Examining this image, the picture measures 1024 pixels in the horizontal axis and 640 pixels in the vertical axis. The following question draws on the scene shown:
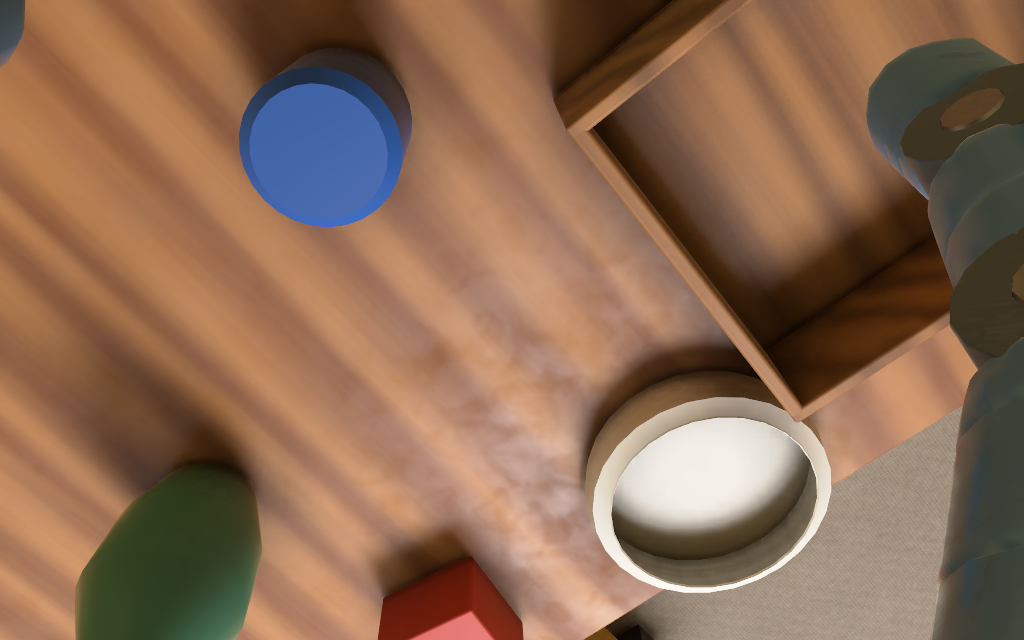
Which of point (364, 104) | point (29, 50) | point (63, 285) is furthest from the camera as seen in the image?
point (63, 285)

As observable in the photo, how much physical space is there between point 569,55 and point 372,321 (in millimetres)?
182

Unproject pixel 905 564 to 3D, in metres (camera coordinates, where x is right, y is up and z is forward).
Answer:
(0.798, -0.496, 1.711)

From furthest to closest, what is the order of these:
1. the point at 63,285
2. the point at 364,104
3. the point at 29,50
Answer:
the point at 63,285 → the point at 29,50 → the point at 364,104

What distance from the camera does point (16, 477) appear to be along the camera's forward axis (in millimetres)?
517

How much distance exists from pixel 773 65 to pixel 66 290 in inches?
15.61

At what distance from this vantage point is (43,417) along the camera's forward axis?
0.50 m

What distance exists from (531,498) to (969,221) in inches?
18.14

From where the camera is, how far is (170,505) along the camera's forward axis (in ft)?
1.51

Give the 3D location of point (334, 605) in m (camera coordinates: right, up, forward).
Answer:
(-0.120, -0.193, 0.569)

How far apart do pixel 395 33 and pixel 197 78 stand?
0.10m

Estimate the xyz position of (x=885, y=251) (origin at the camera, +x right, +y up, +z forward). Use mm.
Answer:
(208, 38, 469)

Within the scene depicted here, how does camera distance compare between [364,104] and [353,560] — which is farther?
[353,560]

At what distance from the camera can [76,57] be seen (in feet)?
1.36

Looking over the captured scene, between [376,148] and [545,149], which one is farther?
[545,149]

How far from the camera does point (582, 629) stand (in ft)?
1.93

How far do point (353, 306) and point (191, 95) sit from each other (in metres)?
0.14

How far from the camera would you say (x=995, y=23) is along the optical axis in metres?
0.42

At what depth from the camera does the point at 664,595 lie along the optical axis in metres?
1.72

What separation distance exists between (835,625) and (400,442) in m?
1.57

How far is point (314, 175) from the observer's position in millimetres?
374

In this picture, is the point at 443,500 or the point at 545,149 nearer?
the point at 545,149

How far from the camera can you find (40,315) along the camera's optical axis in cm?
47.2
